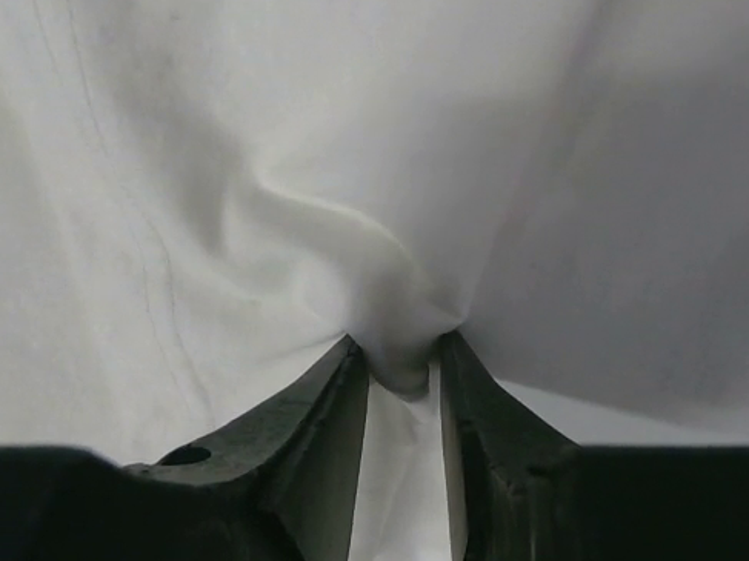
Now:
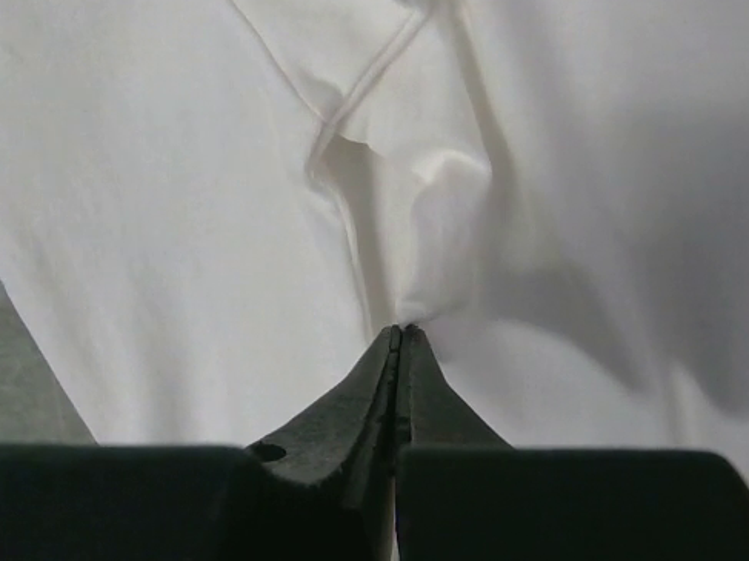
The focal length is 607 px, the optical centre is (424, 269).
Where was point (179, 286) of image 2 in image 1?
hidden
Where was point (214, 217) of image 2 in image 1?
hidden
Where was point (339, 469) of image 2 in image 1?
on the gripper
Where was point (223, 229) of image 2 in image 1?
hidden
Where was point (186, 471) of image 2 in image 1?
on the gripper
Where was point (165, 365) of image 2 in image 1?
out of view
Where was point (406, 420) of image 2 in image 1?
on the gripper
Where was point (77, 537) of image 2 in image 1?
on the gripper
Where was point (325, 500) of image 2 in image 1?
on the gripper
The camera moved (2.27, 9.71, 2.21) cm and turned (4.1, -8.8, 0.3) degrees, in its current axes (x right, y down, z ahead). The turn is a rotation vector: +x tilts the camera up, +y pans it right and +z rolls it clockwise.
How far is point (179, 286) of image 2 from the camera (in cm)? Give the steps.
Same point in image 1: hidden, so can't triangulate
Depth by eye ≈ 18.8 cm
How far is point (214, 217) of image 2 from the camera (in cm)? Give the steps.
Same point in image 1: hidden, so can't triangulate
Depth by eye ≈ 17.2 cm
